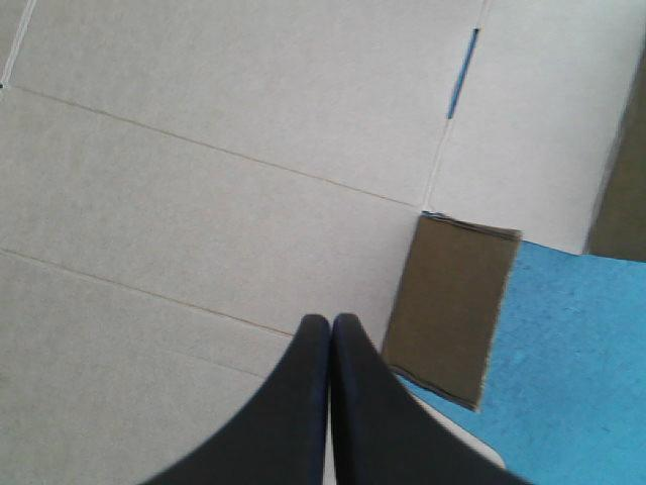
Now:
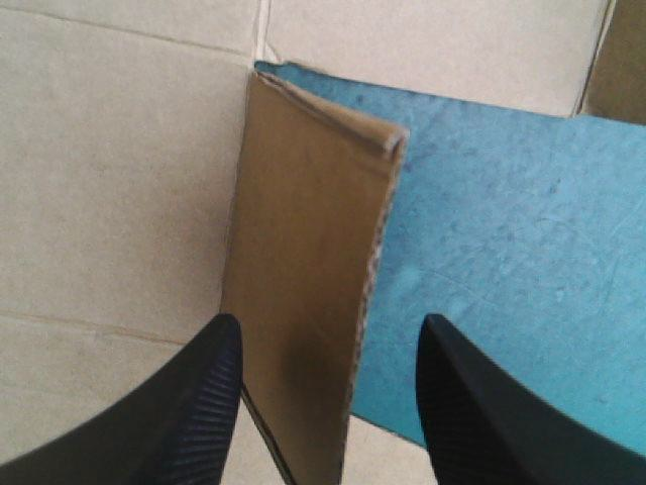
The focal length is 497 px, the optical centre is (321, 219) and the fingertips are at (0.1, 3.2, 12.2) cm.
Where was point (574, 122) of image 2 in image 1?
[583, 258]
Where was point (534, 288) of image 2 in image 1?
[563, 349]
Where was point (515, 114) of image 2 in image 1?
[551, 250]
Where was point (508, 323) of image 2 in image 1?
[548, 370]
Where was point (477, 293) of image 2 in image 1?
[530, 349]
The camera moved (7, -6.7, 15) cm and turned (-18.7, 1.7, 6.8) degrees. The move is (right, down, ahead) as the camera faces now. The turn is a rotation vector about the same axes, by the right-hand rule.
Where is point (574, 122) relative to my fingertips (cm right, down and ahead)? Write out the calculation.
Same point in image 1: (583, 258)
Lens distortion: small
With the camera's turn undone = (583, 258) rotated by (18.7, -1.7, -6.8) degrees = (567, 62)
Parallax in y = 62 - 122 = -60 px
Pixels from centre = 62 - 219 = -157 px
Depth = (focal length * move down - pixels from centre * move ahead) / parallax = (497 * (-6.7) - (-157) * 15) / (-60) = (-3329.9 - (-2355)) / (-60) = -974.9 / (-60) = 16.2 cm
Right of the camera = (x - centre x) * depth / focal length = (574 - 321) * 16.2 / 497 = 8.2 cm
Down from the camera = (y - centre y) * depth / focal length = (122 - 219) * 16.2 / 497 = -3.2 cm
Offset = (right, down, depth) - fingertips = (8.2, -3.2, 16.2) - (0.1, 3.2, 12.2) = (8.1, -6.4, 4.0) cm
Would the fingertips close on that exact spot? no
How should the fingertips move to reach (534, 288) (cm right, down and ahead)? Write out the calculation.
Same point in image 1: (563, 349)
Lens distortion: small
With the camera's turn undone = (563, 349) rotated by (18.7, -1.7, -6.8) degrees = (544, 156)
Parallax in y = 156 - 288 = -132 px
Pixels from centre = 156 - 219 = -63 px
Depth = (focal length * move down - pixels from centre * move ahead) / parallax = (497 * (-6.7) - (-63) * 15) / (-132) = (-3329.9 - (-945)) / (-132) = -2384.9 / (-132) = 18.1 cm
Right of the camera = (x - centre x) * depth / focal length = (534 - 321) * 18.1 / 497 = 7.8 cm
Down from the camera = (y - centre y) * depth / focal length = (288 - 219) * 18.1 / 497 = 2.5 cm
Offset = (right, down, depth) - fingertips = (7.8, 2.5, 18.1) - (0.1, 3.2, 12.2) = (7.7, -0.7, 5.9) cm
Would the fingertips close on that exact spot? no
